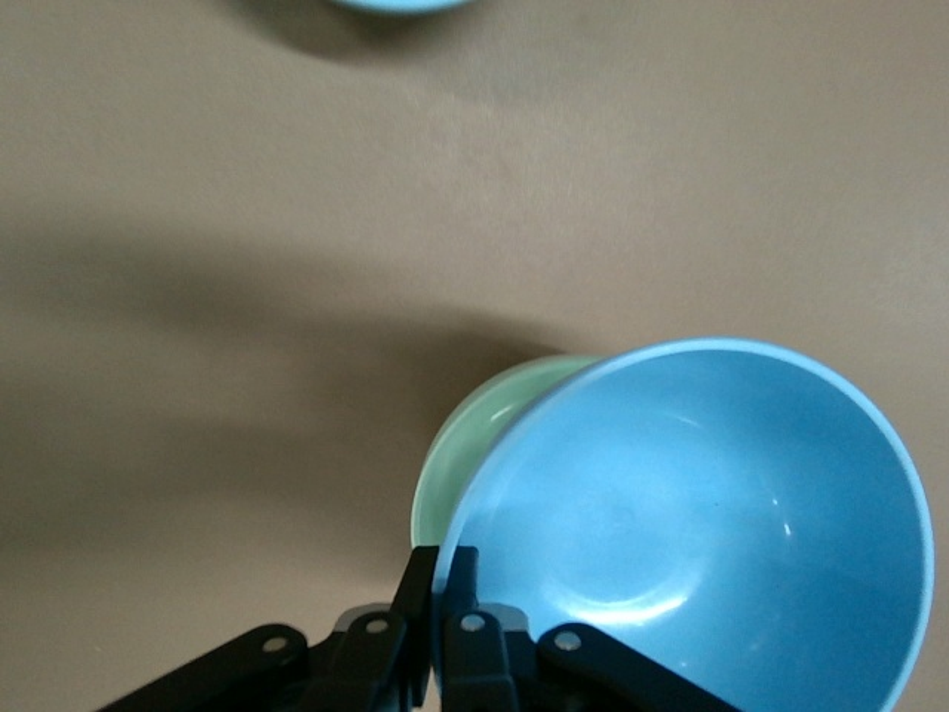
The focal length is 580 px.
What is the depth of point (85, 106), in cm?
21.3
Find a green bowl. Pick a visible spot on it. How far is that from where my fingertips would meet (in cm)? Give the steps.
Where the fingertips would meet: pixel (443, 579), depth ≈ 16.4 cm
Green bowl: pixel (478, 433), depth ≈ 21.1 cm
Forward = object depth - fingertip depth = 21.1 - 16.4 = 4.7 cm
Right of the fingertips ≈ 1.0 cm
Down from the fingertips ≈ -3.6 cm
Straight-line distance = √(forward² + right² + down²) = √(4.7² + 1.0² + (-3.6)²) = 6.0 cm
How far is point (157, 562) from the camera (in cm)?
26.5
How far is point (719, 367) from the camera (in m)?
0.166
